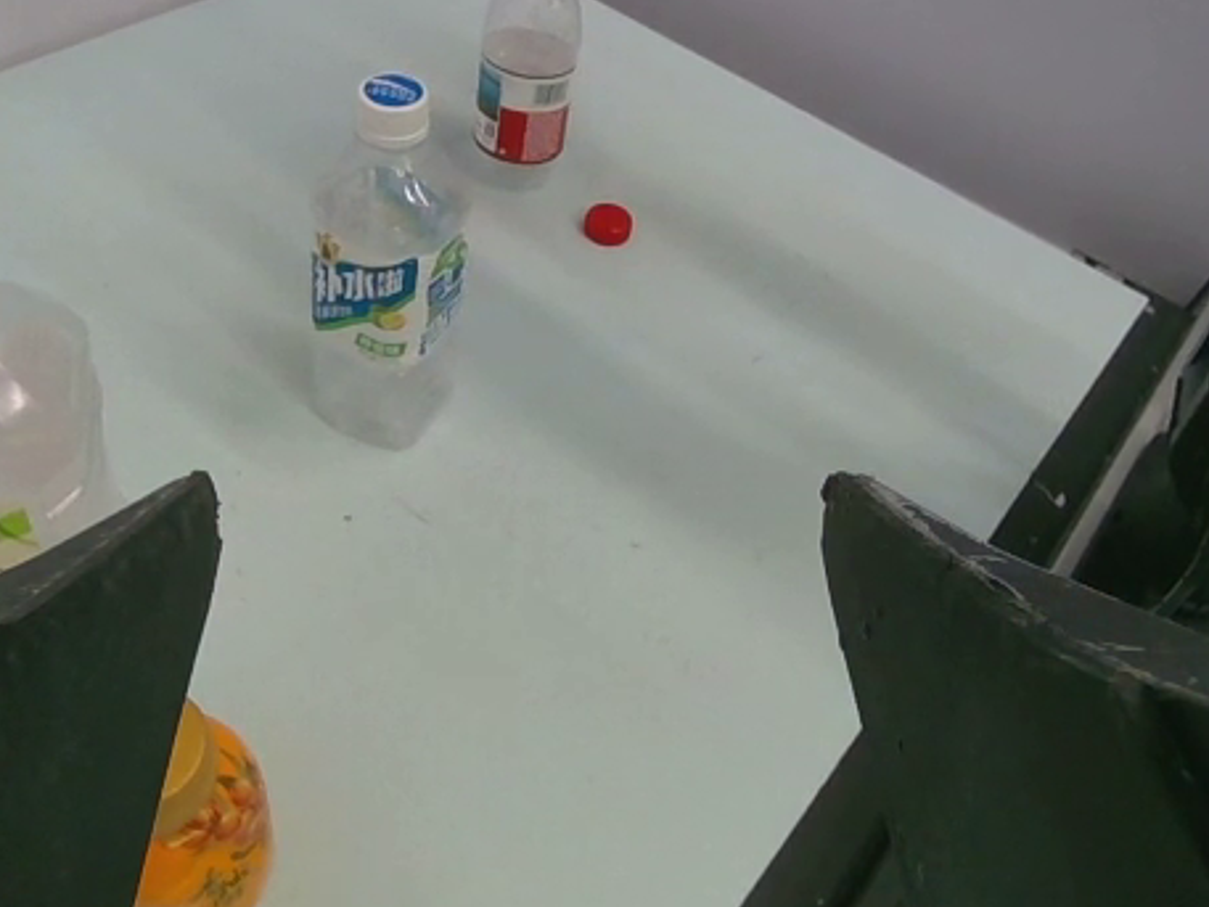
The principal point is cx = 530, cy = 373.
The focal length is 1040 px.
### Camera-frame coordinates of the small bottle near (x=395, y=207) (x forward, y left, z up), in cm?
44.5, 5.8, 7.1

